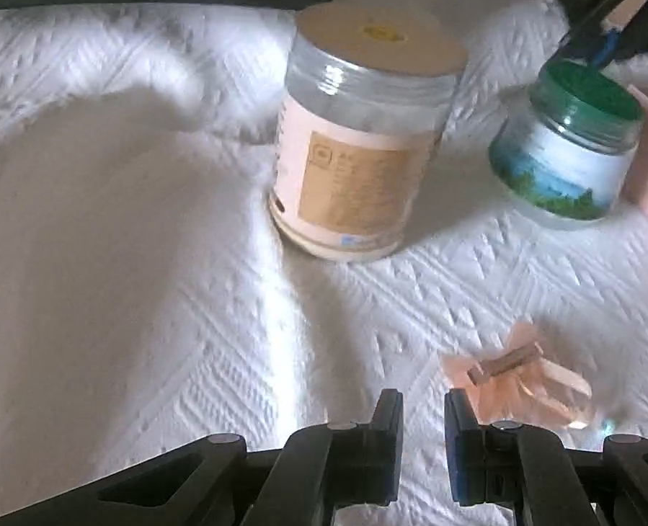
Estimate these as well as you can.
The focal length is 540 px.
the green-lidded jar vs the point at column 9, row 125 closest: The point at column 9, row 125.
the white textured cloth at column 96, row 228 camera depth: 0.23 meters.
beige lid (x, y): column 379, row 39
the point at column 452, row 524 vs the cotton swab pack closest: Not in view.
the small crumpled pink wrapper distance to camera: 0.21 meters.
